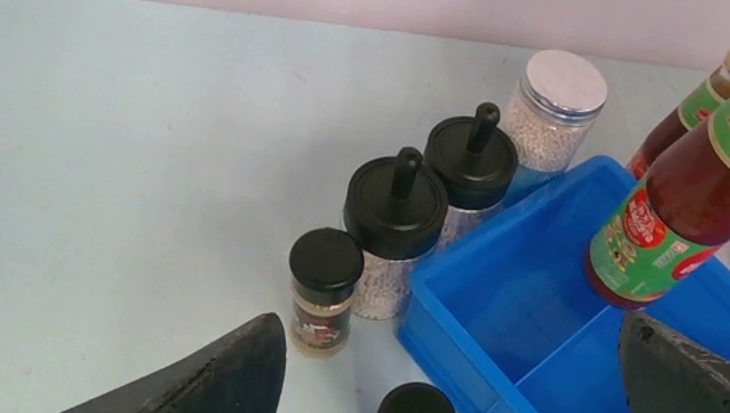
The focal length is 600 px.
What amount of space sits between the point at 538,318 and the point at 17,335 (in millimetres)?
350

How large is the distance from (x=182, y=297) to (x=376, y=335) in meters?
0.14

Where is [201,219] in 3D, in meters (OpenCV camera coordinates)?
(-0.119, 0.011, 0.470)

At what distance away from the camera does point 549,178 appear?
42.4cm

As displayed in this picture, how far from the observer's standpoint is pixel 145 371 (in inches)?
15.71

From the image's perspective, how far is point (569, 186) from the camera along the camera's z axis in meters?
0.42

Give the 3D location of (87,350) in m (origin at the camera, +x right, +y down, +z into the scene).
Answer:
(-0.173, 0.093, 0.404)

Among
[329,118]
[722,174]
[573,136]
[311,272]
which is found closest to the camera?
[722,174]

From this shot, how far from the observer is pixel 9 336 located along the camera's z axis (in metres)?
0.41

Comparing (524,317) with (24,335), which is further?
(524,317)

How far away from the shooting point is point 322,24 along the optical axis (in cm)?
61.1

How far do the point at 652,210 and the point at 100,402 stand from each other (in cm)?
24.7

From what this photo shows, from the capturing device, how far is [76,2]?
1.918ft

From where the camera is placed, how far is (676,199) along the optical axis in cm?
25.5

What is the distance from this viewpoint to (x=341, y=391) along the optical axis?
0.40m

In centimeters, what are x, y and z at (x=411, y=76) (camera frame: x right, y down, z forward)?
(4.6, -12.3, 58.6)

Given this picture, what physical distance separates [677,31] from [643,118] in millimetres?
112

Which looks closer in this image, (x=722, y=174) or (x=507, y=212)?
(x=722, y=174)

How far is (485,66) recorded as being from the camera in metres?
0.61

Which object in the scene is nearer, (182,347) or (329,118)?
(182,347)

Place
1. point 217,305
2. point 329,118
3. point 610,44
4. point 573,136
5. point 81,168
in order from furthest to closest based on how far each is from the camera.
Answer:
1. point 610,44
2. point 329,118
3. point 81,168
4. point 217,305
5. point 573,136

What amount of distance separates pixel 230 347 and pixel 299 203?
14.49 inches

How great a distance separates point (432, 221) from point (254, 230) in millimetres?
165
